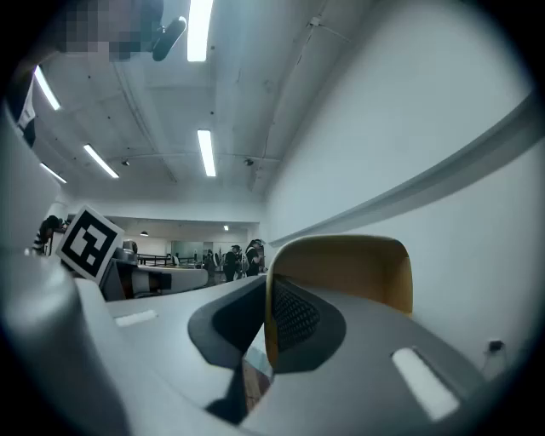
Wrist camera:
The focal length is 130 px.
Query: Can you tell me whether the spot at <266, 151> or the spot at <351, 220> is closer to the camera?
Result: the spot at <351, 220>
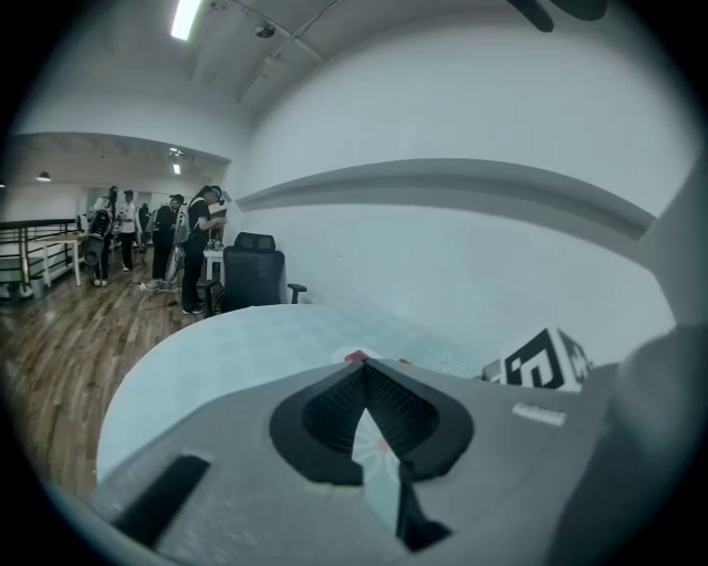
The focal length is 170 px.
Query: Can you tell me whether the spot at <242, 336> or the spot at <358, 394> is closer to the camera?
Result: the spot at <358, 394>
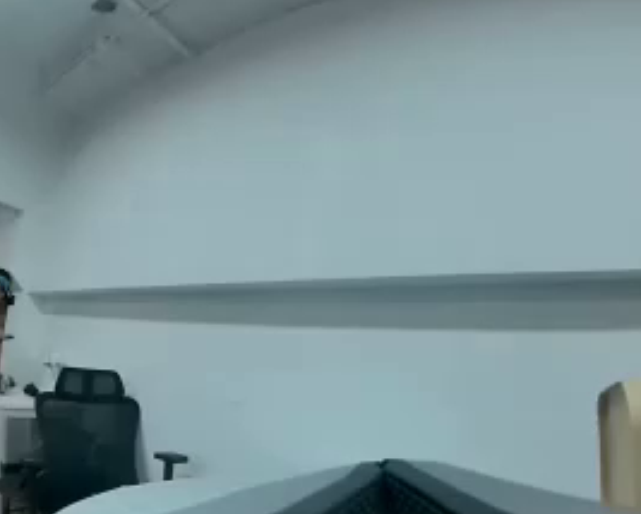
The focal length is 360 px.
Query: Can you tell me whether the spot at <378, 202> or the spot at <66, 176> is closer to the camera?
Result: the spot at <378, 202>
